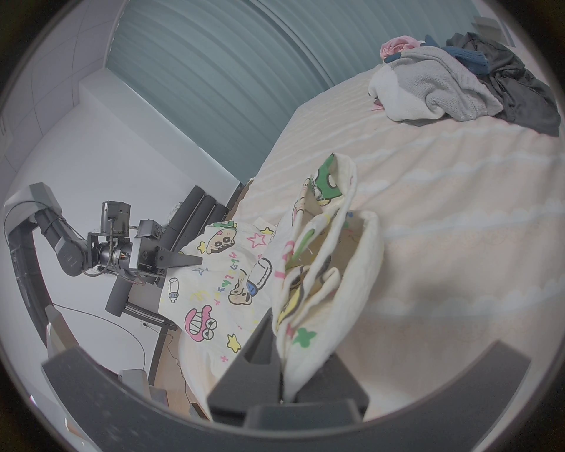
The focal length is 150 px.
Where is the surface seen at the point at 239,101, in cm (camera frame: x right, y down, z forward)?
(-41.9, -122.2, 120.8)

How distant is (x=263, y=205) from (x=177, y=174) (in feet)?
5.659

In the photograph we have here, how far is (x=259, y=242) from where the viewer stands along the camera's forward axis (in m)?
0.205

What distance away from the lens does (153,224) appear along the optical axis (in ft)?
0.687

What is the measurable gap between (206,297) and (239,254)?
7.2cm

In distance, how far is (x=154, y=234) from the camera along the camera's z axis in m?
0.211

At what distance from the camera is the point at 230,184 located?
6.637 feet

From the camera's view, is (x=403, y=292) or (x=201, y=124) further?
(x=201, y=124)

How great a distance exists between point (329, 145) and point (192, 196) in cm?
176.4

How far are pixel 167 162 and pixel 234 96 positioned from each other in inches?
40.76

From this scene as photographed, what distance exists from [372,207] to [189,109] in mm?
2037

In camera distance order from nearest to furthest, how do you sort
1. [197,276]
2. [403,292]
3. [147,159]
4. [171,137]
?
[403,292] < [197,276] < [147,159] < [171,137]

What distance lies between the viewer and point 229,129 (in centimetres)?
149.0

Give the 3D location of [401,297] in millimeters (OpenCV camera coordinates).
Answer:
(102, 61, 103)

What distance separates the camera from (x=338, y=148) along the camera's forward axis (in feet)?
0.976

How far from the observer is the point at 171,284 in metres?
0.182

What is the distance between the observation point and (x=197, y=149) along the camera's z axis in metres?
1.676

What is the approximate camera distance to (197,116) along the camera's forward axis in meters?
1.345

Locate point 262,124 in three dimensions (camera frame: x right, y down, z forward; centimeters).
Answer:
(-20.2, -106.0, 140.5)

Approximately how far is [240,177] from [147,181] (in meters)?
1.208

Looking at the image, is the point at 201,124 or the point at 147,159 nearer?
the point at 147,159

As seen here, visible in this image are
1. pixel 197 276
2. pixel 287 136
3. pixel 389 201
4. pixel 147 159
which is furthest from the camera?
pixel 147 159

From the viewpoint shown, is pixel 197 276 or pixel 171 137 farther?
pixel 171 137
